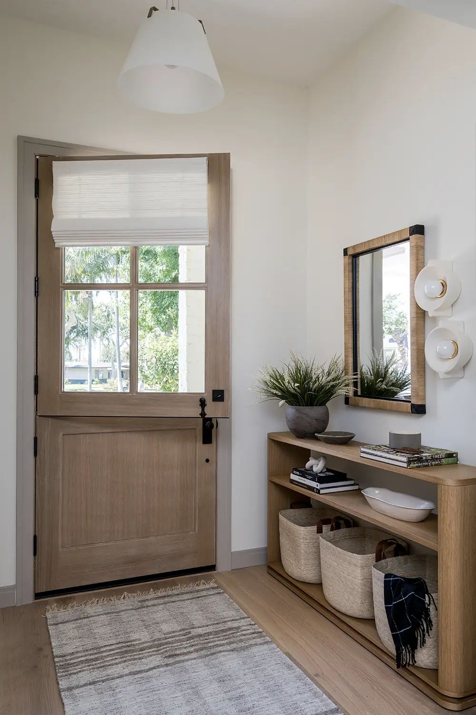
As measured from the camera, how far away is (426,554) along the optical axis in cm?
240

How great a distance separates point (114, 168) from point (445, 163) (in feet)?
5.38

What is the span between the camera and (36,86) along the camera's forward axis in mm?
2750

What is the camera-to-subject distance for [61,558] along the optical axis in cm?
280

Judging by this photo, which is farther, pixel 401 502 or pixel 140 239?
pixel 140 239

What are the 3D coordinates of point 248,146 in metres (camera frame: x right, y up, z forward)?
(0.06, 1.27, 3.18)

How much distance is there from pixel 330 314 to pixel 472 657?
6.09 feet

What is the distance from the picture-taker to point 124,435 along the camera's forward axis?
116 inches

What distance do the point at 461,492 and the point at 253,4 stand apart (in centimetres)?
243

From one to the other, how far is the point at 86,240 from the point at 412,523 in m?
2.07

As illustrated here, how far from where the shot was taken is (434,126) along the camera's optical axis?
235 centimetres

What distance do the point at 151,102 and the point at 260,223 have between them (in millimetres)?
1342

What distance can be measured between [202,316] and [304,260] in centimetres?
89

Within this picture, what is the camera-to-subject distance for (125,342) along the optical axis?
2.85 metres

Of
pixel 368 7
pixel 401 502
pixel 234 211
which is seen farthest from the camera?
pixel 234 211

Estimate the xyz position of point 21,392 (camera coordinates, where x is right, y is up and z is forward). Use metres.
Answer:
(-1.12, -0.18, 2.71)

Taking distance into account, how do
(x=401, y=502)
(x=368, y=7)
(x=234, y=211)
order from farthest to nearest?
1. (x=234, y=211)
2. (x=368, y=7)
3. (x=401, y=502)

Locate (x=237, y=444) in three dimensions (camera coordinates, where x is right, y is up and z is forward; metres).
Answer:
(0.00, -0.52, 3.16)

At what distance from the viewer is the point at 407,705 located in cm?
186

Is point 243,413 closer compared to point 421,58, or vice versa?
point 421,58

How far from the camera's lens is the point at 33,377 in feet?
8.98

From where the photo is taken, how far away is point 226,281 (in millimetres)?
2861
